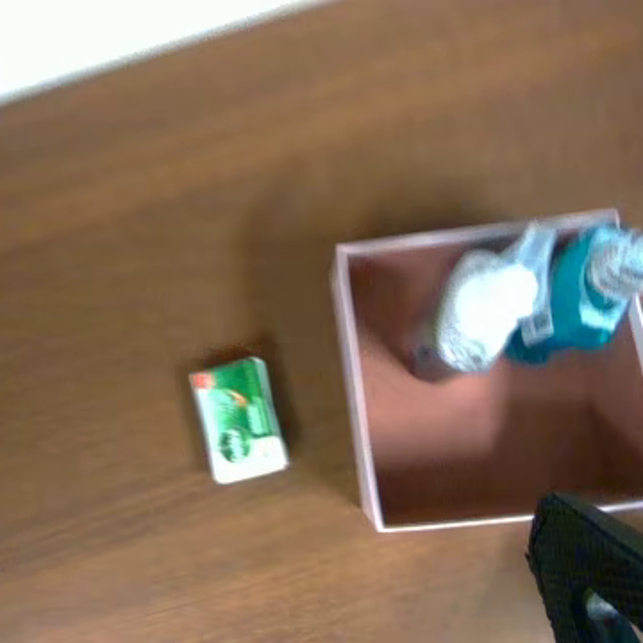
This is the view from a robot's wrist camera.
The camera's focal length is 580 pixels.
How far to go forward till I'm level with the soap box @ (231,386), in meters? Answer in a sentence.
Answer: It's 0.317 m.
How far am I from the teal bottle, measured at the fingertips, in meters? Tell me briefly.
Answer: 0.292 m in a straight line.
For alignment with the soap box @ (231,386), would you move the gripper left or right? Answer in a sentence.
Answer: For the soap box @ (231,386), it's left.
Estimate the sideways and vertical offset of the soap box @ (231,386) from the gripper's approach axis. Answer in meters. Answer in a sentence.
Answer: Go 0.026 m left and 0.174 m down.
